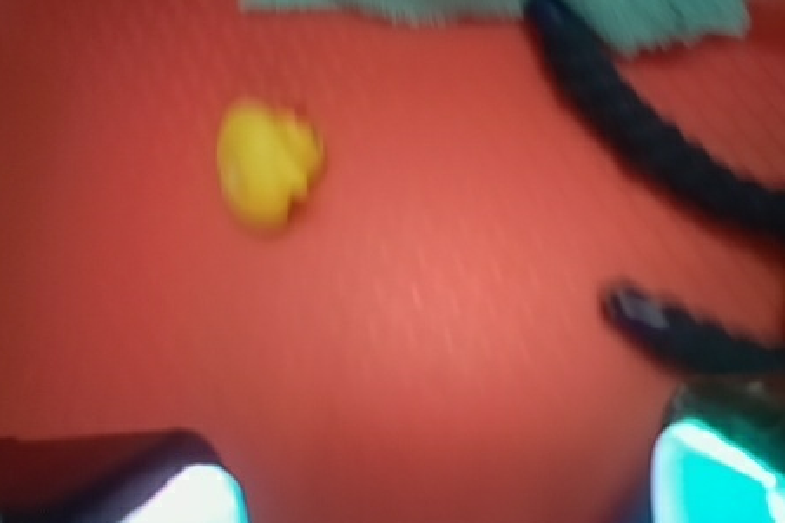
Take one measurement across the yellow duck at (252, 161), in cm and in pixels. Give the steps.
True size: about 2.9 cm
Endpoints: (216, 150), (316, 182)
Size in the image = sqrt((316 - 216)^2 + (182 - 150)^2) = 105 px
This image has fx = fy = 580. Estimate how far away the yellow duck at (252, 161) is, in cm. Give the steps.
Depth = focal length * true size / size in the image = 580 * 2.9 / 105 = 16.0 cm
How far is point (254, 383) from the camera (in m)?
0.168
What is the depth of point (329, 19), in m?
0.190
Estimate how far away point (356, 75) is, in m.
0.187
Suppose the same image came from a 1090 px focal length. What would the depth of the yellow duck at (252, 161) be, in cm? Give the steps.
Depth = focal length * true size / size in the image = 1090 * 2.9 / 105 = 30.1 cm
